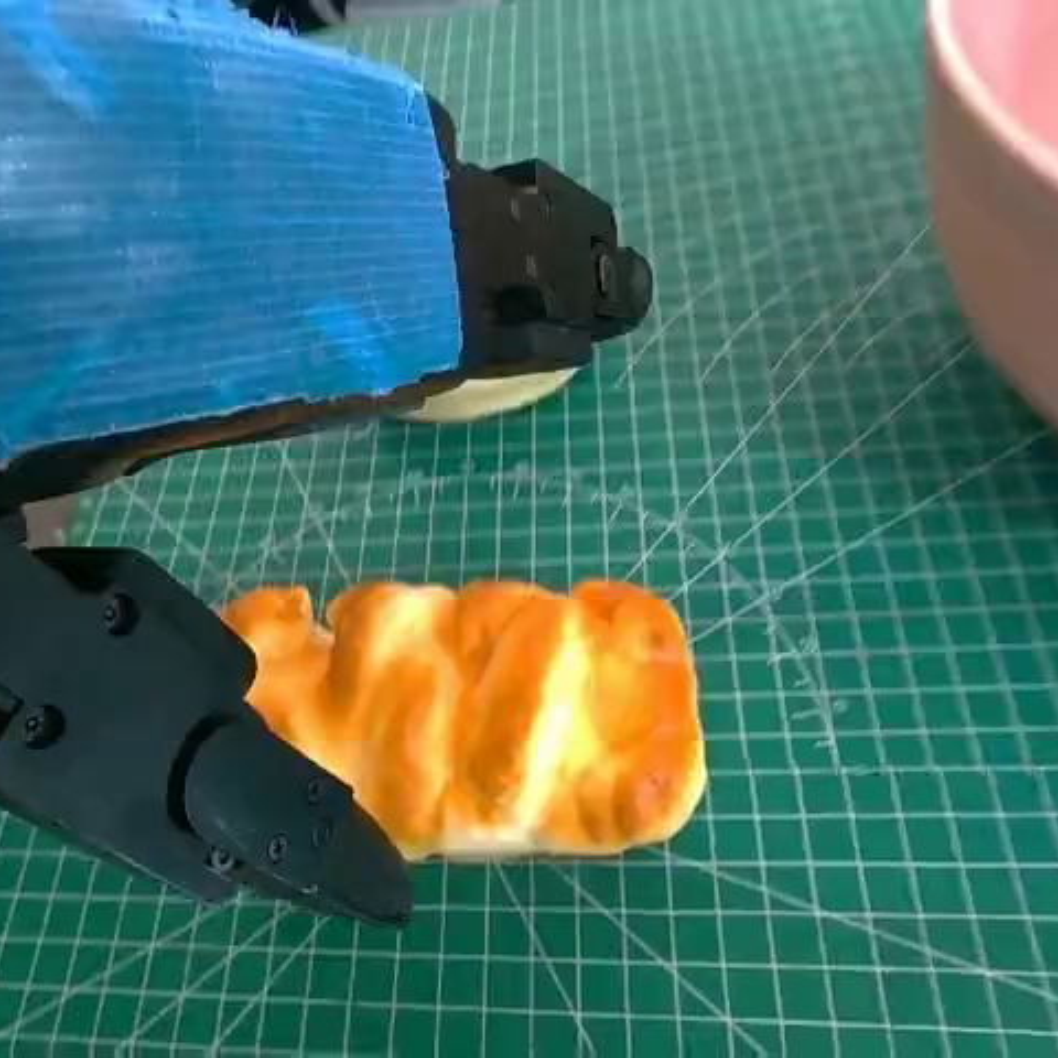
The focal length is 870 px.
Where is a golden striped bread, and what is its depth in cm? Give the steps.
Location: (490, 715)
Endpoints: (462, 587), (468, 858)
Span in the image = √((468 − 462)² + (858 − 587)²) = 271 px
True span ≈ 5.5 cm
Distance from the camera = focal length × true span / span in the image = 870 × 5.5 / 271 = 17.7 cm
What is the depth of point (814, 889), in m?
0.179
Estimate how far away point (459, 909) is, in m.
0.190
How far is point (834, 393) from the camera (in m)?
0.242
